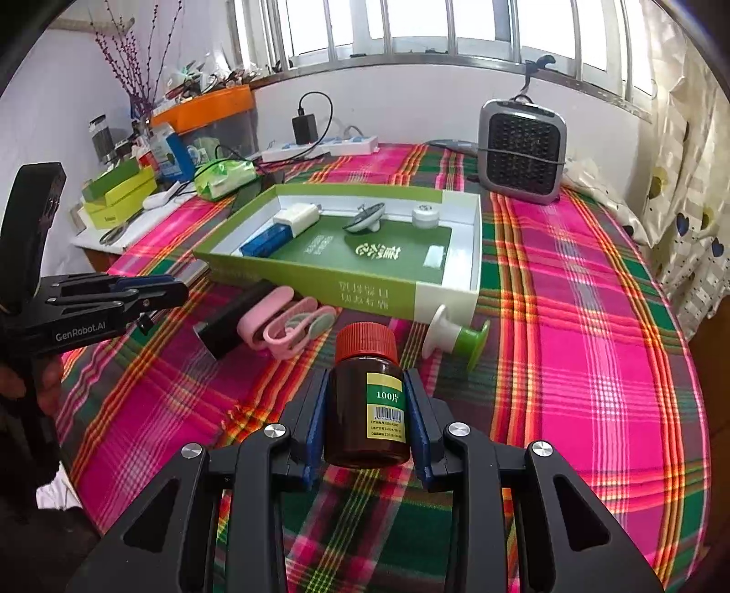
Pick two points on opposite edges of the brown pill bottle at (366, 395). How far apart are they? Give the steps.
Actual size ≈ 2.9 cm
Endpoints: (326, 395), (404, 395)
Apparent size = 404 - 326 = 78 px
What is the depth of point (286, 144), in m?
0.553
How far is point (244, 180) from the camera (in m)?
0.399
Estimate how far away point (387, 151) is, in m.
0.502
